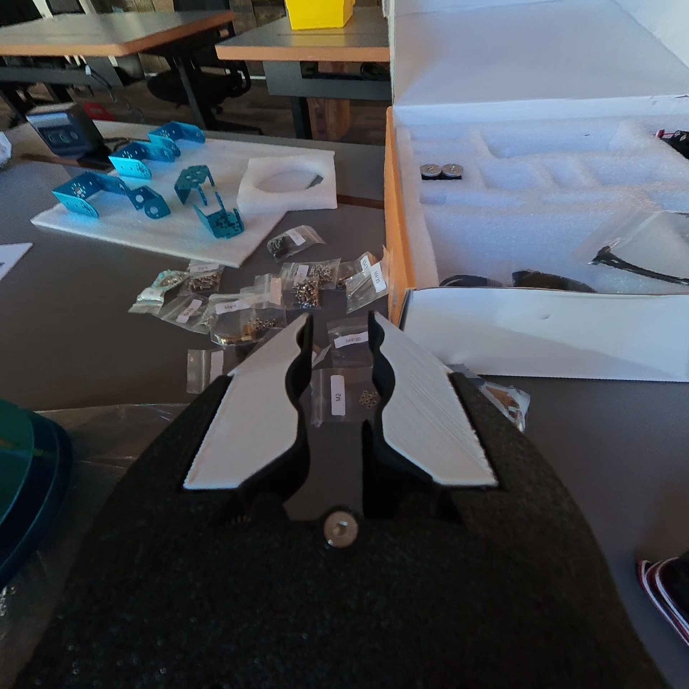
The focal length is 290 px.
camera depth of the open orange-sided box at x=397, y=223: 19 cm
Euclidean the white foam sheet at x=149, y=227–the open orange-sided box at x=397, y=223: 32 cm
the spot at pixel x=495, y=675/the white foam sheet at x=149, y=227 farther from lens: the white foam sheet at x=149, y=227
